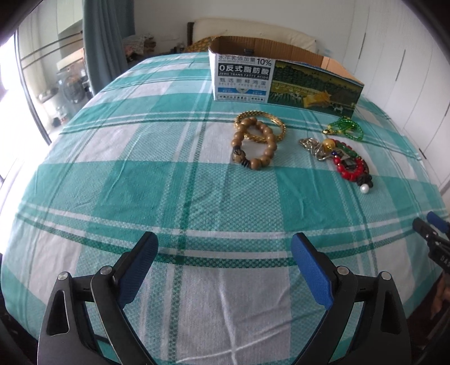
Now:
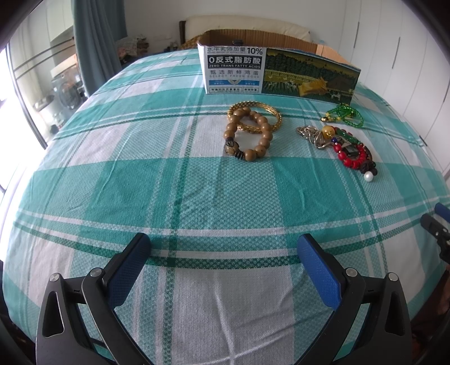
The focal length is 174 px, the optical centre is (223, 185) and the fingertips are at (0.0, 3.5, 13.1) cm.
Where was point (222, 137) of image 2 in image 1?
[229, 145]
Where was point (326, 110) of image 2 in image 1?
[328, 122]
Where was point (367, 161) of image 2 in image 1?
[363, 174]
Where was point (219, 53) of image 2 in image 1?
[230, 61]
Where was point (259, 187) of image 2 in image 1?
[262, 194]
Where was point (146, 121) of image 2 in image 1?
[155, 124]
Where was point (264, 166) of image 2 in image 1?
[267, 175]
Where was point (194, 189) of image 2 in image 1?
[203, 193]
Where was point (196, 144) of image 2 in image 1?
[204, 150]
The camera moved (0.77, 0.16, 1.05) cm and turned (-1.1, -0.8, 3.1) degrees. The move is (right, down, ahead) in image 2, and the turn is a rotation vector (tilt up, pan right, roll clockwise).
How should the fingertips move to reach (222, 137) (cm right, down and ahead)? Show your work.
Same point in image 1: (229, 145)
Lens distortion: small
Corrected for the turn = (229, 145) rotated by (1.1, 0.8, -3.1) degrees = (229, 141)
Shift in x = 229 - 222 = 7 px, too small to triangulate
Estimated depth ≈ 17.5 cm
Right of the camera ≈ -0.1 cm
Down from the camera ≈ -5.0 cm
From the fingertips = (right, down, depth) - fingertips = (-0.1, -5.0, 17.5) - (0.0, 3.5, 13.1) = (-0.1, -8.5, 4.4) cm
If I closed now, would that point be between the fingertips? no
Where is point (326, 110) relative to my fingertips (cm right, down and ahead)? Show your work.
Same point in image 1: (328, 122)
Lens distortion: too large to triangulate
Estimated depth ≈ 22.6 cm
Right of the camera ≈ 16.7 cm
Down from the camera ≈ -12.2 cm
From the fingertips = (right, down, depth) - fingertips = (16.7, -12.2, 22.6) - (0.0, 3.5, 13.1) = (16.7, -15.7, 9.5) cm
If I closed now, would that point be between the fingertips? no
